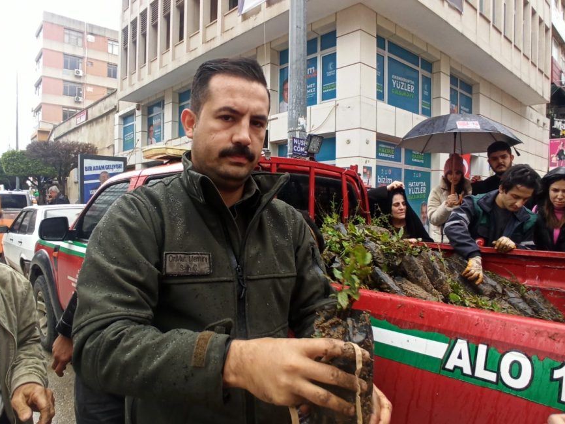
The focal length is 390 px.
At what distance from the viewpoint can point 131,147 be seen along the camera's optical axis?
68.7ft

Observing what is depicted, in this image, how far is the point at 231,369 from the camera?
806 mm

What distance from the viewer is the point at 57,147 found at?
915 inches

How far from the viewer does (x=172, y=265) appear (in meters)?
1.11

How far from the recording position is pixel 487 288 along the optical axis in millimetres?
2748

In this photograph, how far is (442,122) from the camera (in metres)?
5.67

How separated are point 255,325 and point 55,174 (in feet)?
92.1

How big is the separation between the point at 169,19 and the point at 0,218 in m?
18.5

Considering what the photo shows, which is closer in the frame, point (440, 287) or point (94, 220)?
point (440, 287)

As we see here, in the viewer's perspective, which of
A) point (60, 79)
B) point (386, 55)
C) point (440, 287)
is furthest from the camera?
point (60, 79)

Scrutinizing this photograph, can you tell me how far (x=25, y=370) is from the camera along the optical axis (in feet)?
4.88

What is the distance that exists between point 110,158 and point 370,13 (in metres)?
9.46

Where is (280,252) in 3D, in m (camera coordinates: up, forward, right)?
(-0.14, 1.36, -0.01)

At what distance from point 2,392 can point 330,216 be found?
2703 mm

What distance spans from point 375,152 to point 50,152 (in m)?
20.9

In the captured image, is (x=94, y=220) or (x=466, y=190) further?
(x=466, y=190)

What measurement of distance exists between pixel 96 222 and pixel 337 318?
2.90 meters

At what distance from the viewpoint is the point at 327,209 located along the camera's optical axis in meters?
3.74

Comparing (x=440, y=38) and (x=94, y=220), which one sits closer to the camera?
(x=94, y=220)

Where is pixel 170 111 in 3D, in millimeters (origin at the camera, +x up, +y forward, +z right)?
(4406, 17245, -4950)

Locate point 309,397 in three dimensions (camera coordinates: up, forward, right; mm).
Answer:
(-340, 725, 50)

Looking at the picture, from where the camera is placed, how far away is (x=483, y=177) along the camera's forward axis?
15.7 metres

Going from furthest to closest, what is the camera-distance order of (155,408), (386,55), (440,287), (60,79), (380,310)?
1. (60,79)
2. (386,55)
3. (440,287)
4. (380,310)
5. (155,408)
